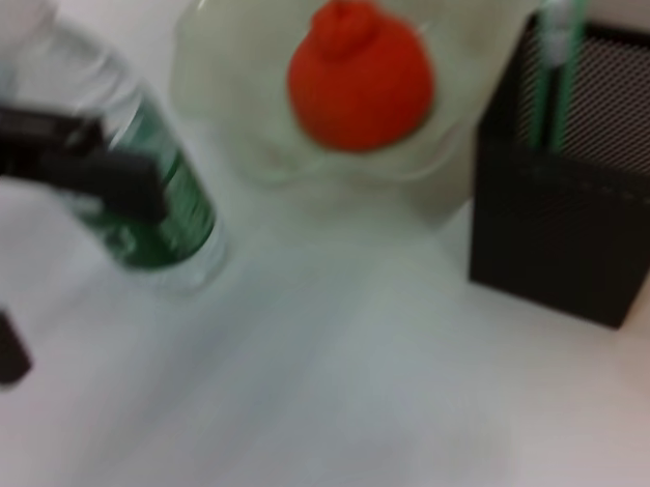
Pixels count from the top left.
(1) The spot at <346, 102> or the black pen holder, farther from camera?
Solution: The spot at <346, 102>
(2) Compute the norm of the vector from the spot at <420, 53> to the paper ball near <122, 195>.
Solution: Not in frame
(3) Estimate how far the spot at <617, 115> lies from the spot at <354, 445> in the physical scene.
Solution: 182mm
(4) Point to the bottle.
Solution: <186, 216>
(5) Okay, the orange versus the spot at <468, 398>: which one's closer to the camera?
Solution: The spot at <468, 398>
